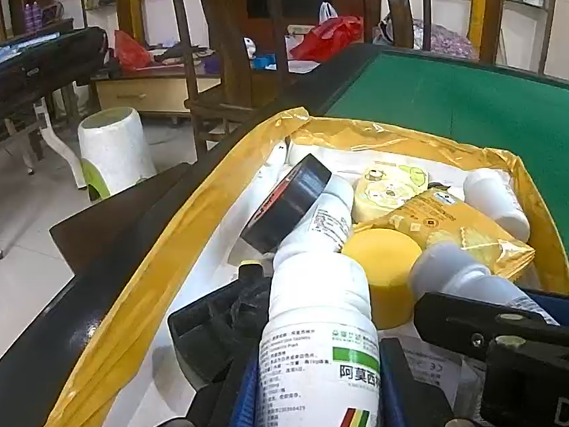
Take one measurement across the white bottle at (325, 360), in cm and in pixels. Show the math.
Real span ~ 3.0 cm
Opposite edges: (260, 358), (379, 362)
Span in the image = sqrt((379 - 260)**2 + (362 - 358)**2) = 119 px
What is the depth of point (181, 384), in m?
0.15
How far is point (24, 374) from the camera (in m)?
0.16
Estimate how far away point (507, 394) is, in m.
0.08
